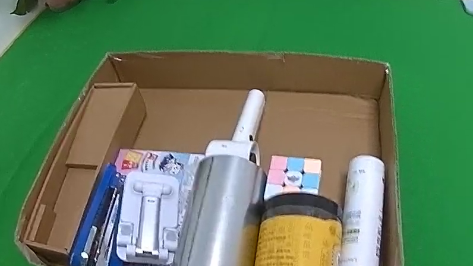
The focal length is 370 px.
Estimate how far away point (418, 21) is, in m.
0.685
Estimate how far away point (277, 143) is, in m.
0.506
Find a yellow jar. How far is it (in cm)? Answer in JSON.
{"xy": [296, 248], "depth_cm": 34.1}
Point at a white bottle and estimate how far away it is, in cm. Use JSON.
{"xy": [362, 219], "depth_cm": 38.9}
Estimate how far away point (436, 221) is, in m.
0.440
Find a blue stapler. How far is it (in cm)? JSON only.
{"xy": [94, 219], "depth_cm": 39.0}
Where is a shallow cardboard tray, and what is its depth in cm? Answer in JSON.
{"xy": [394, 178], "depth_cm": 40.2}
